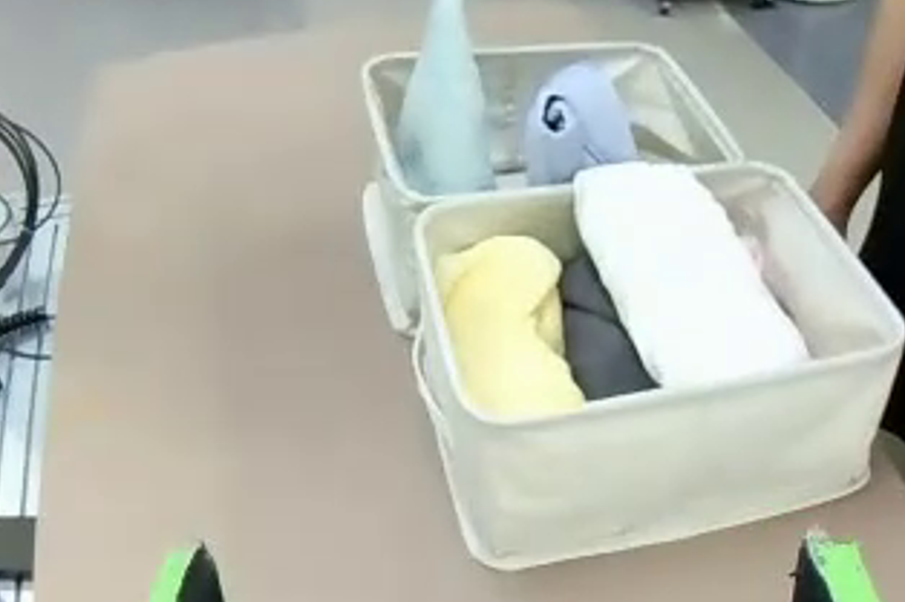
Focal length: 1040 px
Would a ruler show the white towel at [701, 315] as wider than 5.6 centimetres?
yes

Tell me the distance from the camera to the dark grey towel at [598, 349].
about 70.0 centimetres

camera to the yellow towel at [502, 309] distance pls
about 70.8 centimetres

